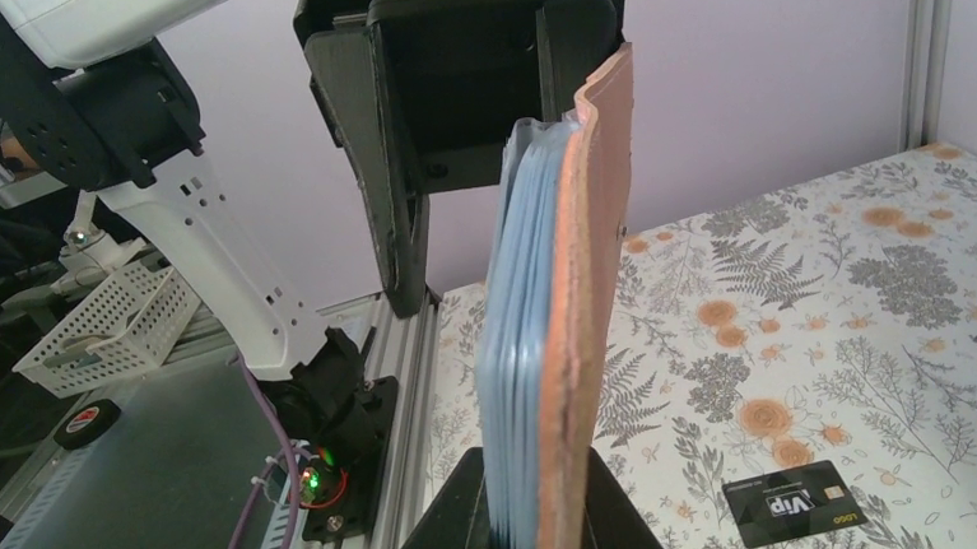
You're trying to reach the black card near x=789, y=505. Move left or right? right
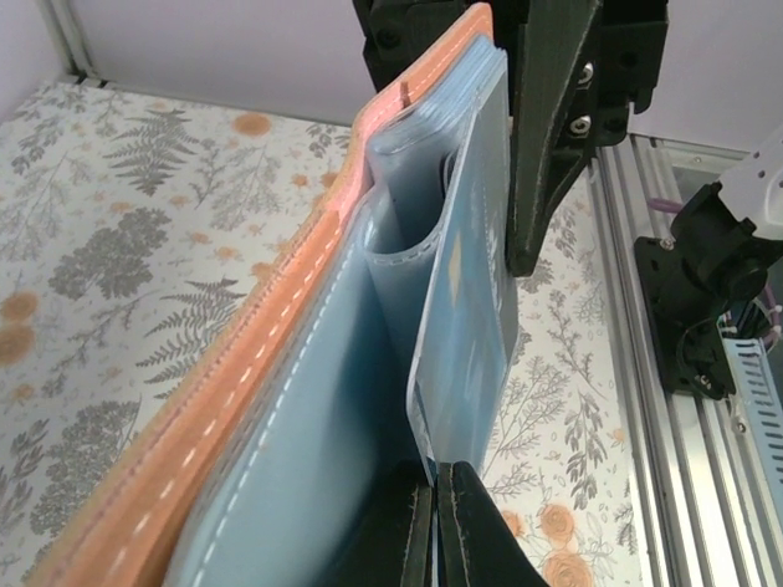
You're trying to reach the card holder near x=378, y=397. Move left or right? left
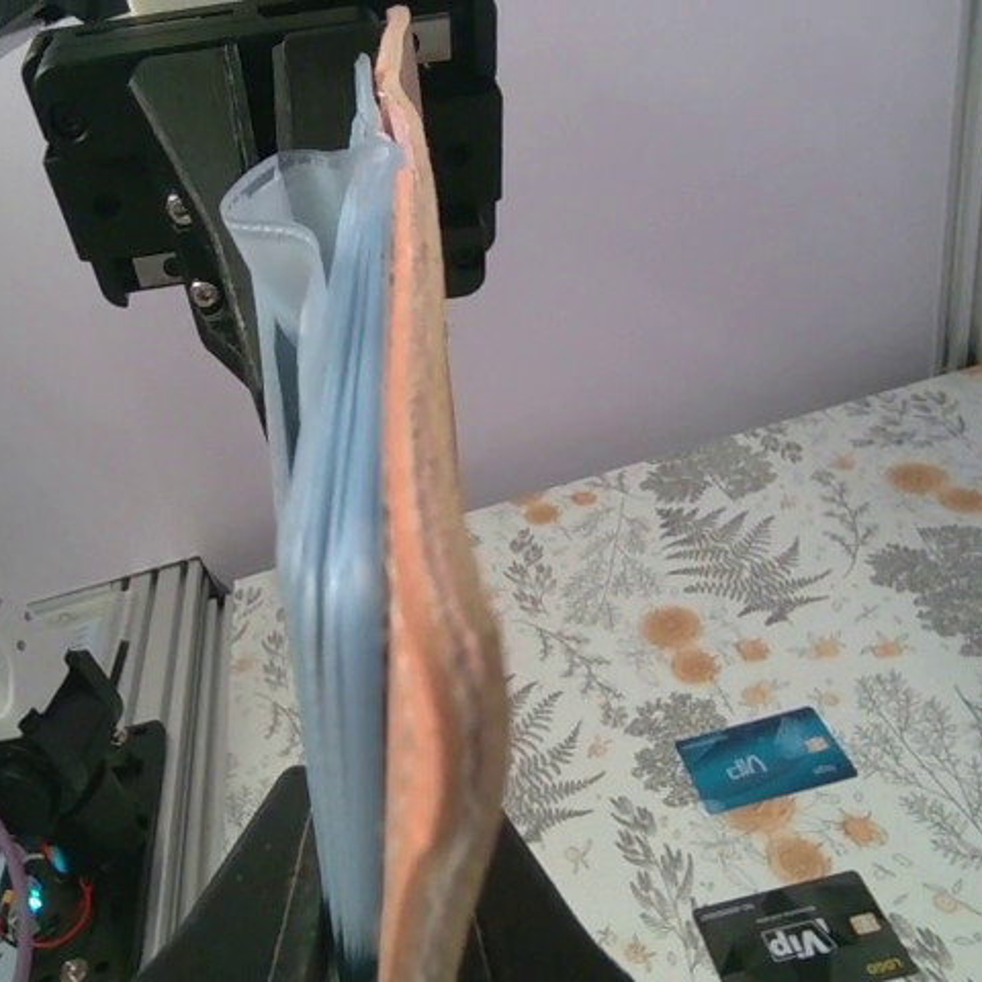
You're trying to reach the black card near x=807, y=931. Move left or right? right
